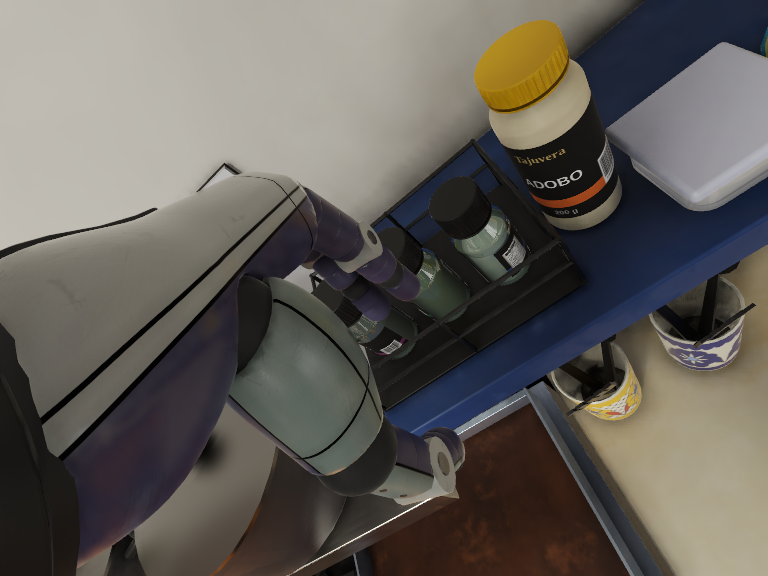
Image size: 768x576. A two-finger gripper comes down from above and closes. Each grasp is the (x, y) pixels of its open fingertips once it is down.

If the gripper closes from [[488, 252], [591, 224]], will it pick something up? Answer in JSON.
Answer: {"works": false, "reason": "finger_hits_object"}

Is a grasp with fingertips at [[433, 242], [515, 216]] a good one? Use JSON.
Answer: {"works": true}

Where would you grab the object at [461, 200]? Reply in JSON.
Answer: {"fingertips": [[440, 247], [504, 194]]}

